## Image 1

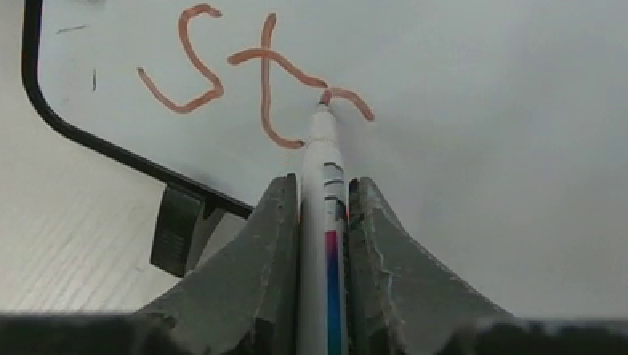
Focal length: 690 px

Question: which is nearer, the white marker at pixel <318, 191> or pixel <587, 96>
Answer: the white marker at pixel <318, 191>

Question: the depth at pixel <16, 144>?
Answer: 0.253 m

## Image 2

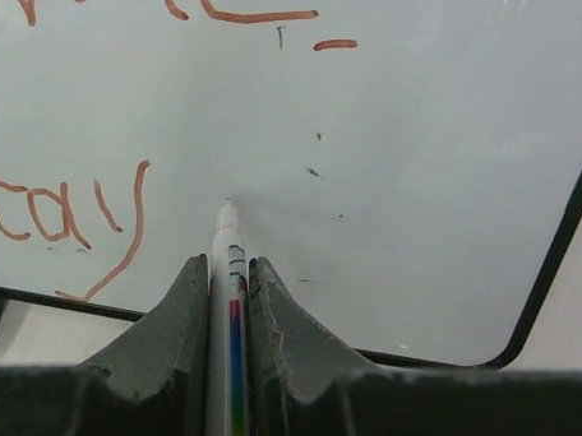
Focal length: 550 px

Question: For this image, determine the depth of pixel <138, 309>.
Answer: 0.230 m

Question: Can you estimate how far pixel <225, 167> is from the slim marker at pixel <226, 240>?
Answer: 0.043 m

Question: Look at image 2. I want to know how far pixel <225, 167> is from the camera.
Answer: 0.193 m

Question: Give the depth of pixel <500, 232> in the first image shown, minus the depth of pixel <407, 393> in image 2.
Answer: 0.167 m

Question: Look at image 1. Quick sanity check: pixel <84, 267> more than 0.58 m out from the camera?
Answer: no

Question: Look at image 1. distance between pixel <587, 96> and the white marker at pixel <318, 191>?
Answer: 0.077 m

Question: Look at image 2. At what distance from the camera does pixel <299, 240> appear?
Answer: 0.205 m

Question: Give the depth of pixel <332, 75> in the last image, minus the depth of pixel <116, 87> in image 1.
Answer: -0.049 m

